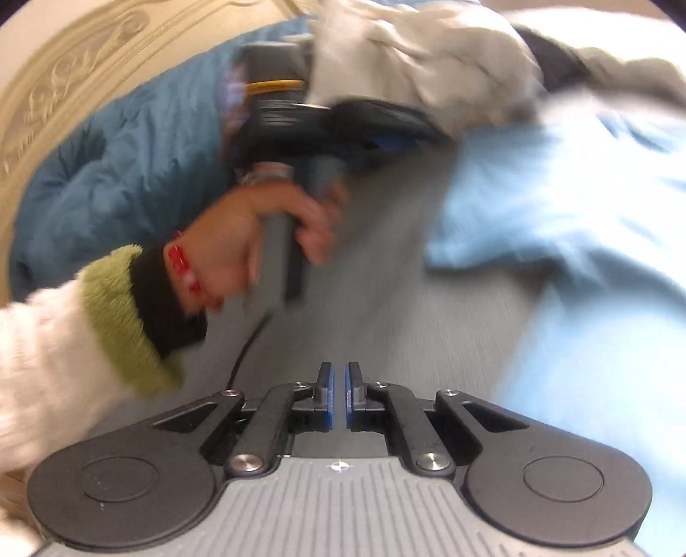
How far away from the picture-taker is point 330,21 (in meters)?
0.299

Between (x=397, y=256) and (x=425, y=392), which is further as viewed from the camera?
(x=397, y=256)

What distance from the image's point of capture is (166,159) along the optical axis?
0.453 metres

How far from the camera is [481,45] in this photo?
246 millimetres

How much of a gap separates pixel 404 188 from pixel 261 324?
0.195m

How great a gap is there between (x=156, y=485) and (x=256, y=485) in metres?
0.018

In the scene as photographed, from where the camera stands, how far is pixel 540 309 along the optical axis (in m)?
0.159

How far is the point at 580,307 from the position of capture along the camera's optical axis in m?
0.143

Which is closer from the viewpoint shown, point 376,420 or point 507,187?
point 376,420

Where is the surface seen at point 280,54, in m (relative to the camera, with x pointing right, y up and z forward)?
(-0.041, 0.163, 0.169)

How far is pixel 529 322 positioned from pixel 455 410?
0.111 m

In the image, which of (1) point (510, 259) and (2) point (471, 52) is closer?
(1) point (510, 259)

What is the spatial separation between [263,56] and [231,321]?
0.875 feet

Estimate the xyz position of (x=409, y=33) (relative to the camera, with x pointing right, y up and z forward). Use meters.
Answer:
(0.085, 0.326, 0.294)

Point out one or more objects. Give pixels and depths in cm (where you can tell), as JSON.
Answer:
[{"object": "carved headboard", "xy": [64, 72]}, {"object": "bed cover", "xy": [386, 300], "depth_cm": 23.4}, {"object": "T-shirt", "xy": [557, 197], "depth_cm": 19.1}]

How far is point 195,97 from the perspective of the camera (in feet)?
1.549

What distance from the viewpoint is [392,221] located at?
0.930 feet

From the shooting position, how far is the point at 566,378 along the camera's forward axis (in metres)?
0.132
